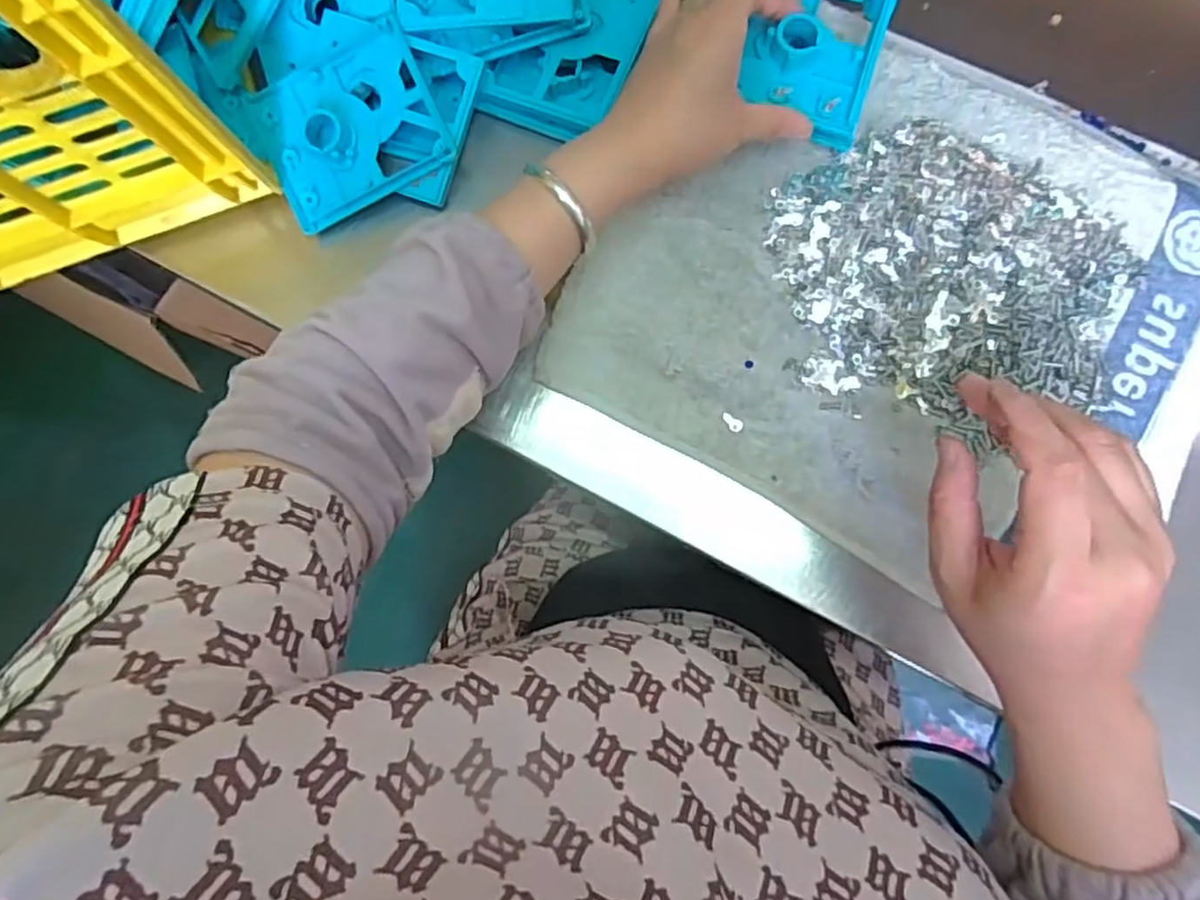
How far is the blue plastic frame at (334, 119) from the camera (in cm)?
45.6
